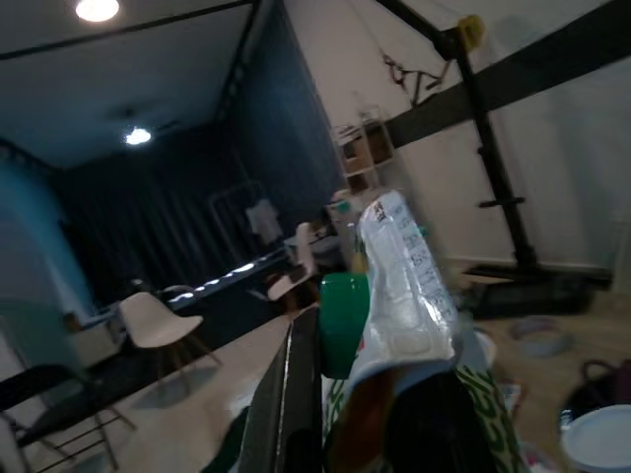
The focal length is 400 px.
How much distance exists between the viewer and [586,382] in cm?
51.1

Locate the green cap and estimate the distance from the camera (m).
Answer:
[339, 325], 0.093 m

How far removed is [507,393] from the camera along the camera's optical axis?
21.71 inches

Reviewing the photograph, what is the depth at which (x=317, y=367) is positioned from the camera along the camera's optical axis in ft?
0.26

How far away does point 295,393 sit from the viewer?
7.3 cm

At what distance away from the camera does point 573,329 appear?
2.087 feet

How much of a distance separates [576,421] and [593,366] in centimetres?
14.1

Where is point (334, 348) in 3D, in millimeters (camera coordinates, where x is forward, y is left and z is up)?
(92, -4, -27)

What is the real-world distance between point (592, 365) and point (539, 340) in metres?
0.09

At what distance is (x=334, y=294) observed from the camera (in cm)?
9.7

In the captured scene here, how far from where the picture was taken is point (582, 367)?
543mm

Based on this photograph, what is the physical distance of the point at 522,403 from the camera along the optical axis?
1.715 ft

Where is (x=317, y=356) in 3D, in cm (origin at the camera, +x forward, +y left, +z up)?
(8.2, 0.0, -2.6)
